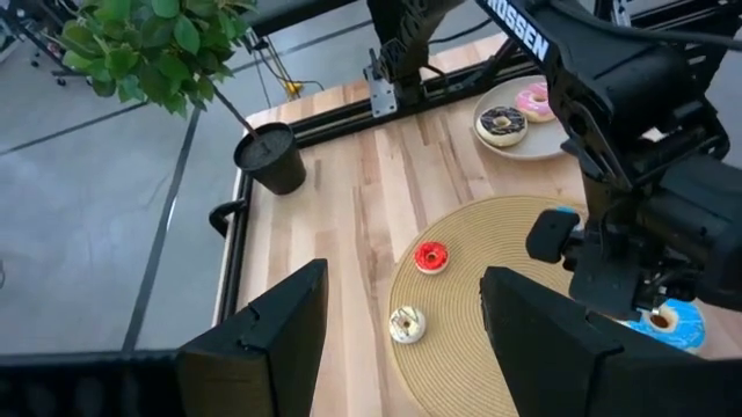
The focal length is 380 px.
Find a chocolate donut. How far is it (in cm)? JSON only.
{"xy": [503, 123], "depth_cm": 63.1}
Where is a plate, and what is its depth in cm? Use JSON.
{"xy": [537, 148], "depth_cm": 61.1}
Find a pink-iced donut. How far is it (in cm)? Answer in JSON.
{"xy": [531, 99], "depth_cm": 64.5}
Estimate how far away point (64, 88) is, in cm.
385.5
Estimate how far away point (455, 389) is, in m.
0.450
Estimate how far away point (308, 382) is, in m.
0.086
